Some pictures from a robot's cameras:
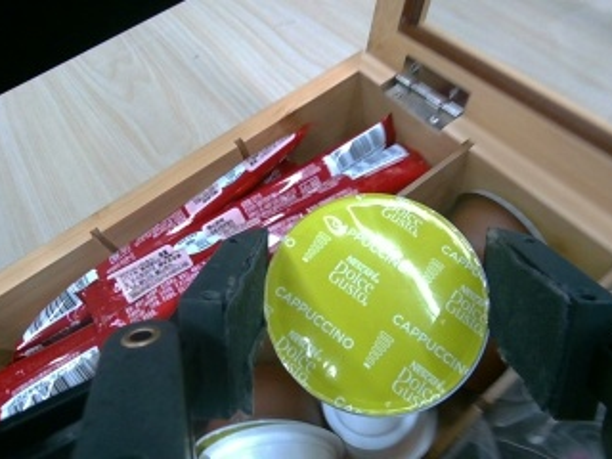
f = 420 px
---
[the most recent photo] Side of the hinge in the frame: right.
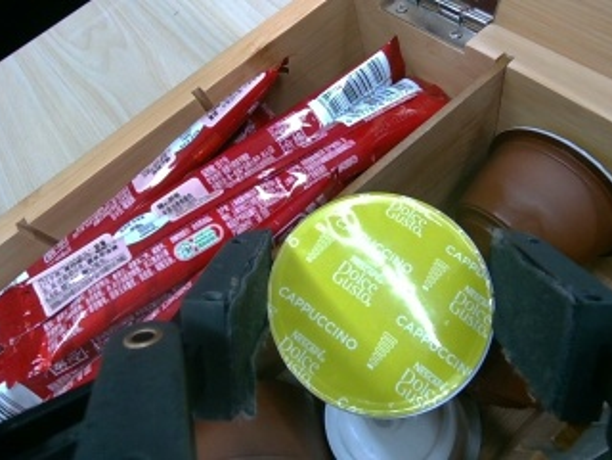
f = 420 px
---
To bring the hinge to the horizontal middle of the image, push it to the left.
